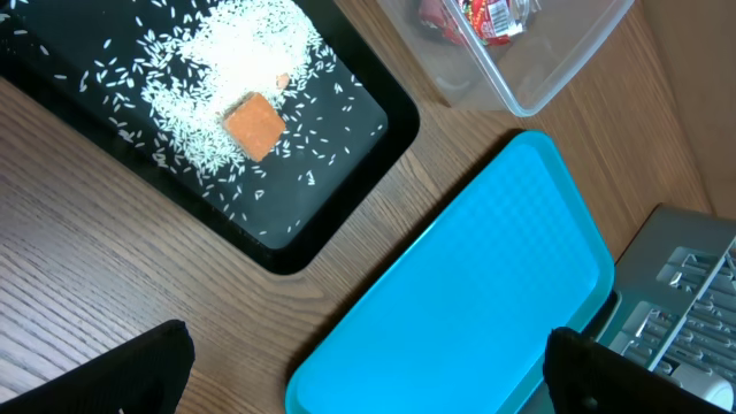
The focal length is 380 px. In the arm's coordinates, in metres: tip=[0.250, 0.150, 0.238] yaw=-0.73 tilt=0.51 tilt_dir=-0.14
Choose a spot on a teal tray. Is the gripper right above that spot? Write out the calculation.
Teal tray: pixel (501, 276)
Going straight down, the gripper lands at: (245, 199)
Offset right in the image ≈ 0.292 m
Offset up in the image ≈ -0.110 m
Image right, in the arm's axes = (cos(yaw), sin(yaw)) = (cos(-0.73), sin(-0.73)) = (0.745, -0.667)
Image up, in the arm's axes = (-sin(yaw), cos(yaw)) = (0.667, 0.745)
Move = offset right × image right + offset up × image up = 0.292 × (0.745, -0.667) + (-0.110) × (0.667, 0.745) = (0.144, -0.277) m
New position = tip + move = (0.250, 0.150) + (0.144, -0.277) = (0.394, -0.127) m
Distance to move = √(0.144² + (-0.277)²) = 0.312 m
Lined up (within 0.02 m)? 0.312 ≥ 0.02, so no
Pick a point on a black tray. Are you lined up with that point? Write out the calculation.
Black tray: pixel (303, 211)
Going straight down, the gripper lands at: (245, 199)
Offset right in the image ≈ 0.049 m
Offset up in the image ≈ -0.013 m
Image right, in the arm's axes = (cos(yaw), sin(yaw)) = (cos(-0.73), sin(-0.73)) = (0.745, -0.667)
Image up, in the arm's axes = (-sin(yaw), cos(yaw)) = (0.667, 0.745)
Move = offset right × image right + offset up × image up = 0.049 × (0.745, -0.667) + (-0.013) × (0.667, 0.745) = (0.028, -0.042) m
New position = tip + move = (0.250, 0.150) + (0.028, -0.042) = (0.278, 0.108) m
Distance to move = √(0.028² + (-0.042)²) = 0.050 m
Lined up (within 0.02 m)? 0.050 ≥ 0.02, so no
